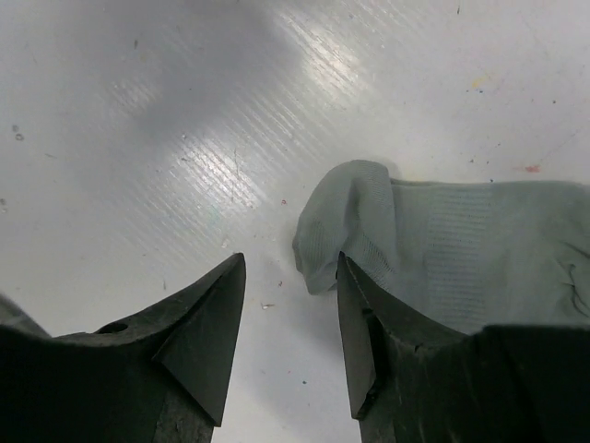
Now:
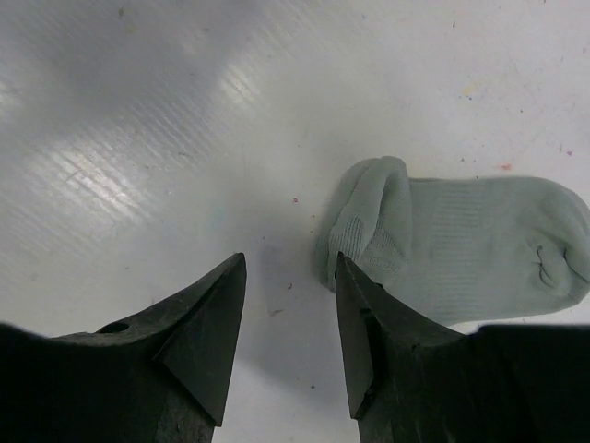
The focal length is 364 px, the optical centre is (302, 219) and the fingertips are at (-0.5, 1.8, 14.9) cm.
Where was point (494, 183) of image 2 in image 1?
[505, 187]
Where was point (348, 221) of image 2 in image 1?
[310, 225]
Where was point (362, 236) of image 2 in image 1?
[327, 241]
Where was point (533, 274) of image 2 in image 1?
[563, 298]
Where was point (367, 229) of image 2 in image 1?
[332, 234]
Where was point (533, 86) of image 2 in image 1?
[571, 70]
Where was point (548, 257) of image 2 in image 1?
[583, 278]
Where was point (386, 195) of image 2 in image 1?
[358, 199]
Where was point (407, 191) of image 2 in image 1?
[388, 195]
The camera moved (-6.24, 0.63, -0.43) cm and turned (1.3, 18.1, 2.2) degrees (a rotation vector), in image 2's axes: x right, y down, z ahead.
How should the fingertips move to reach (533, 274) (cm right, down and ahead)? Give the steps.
Same point in image 1: (563, 298)
Lens distortion: small
Without the rotation = (563, 298) rotated by (-1.3, -18.1, -2.2) degrees = (420, 288)
Disparity in x = 420 − 533 = -113 px
Pixels from centre = 420 − 302 = 118 px
Depth = (focal length × move right − pixels from centre × move ahead) / disparity = (364 × (-6.24) − 118 × (-0.43)) / (-113) = (-2271.36 − (-50.74)) / (-113) = -2220.62 / (-113) = 19.7 cm
Right of the camera ≈ 12.7 cm
Down from the camera ≈ 3.0 cm
From the fingertips = (right, down, depth) − fingertips = (12.7, 3.0, 19.7) − (-0.5, 1.8, 14.9) = (13.2, 1.2, 4.8) cm
Would the fingertips close on that exact spot? no
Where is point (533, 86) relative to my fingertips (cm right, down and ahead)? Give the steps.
Same point in image 1: (571, 70)
Lens distortion: small
Without the rotation = (571, 70) rotated by (-1.3, -18.1, -2.2) degrees = (417, 95)
Disparity in x = 417 − 533 = -116 px
Pixels from centre = 417 − 302 = 115 px
Depth = (focal length × move right − pixels from centre × move ahead) / disparity = (364 × (-6.24) − 115 × (-0.43)) / (-116) = (-2271.36 − (-49.45)) / (-116) = -2221.91 / (-116) = 19.2 cm
Right of the camera ≈ 12.4 cm
Down from the camera ≈ -7.1 cm
From the fingertips = (right, down, depth) − fingertips = (12.4, -7.1, 19.2) − (-0.5, 1.8, 14.9) = (12.9, -8.9, 4.3) cm
Would the fingertips close on that exact spot? no
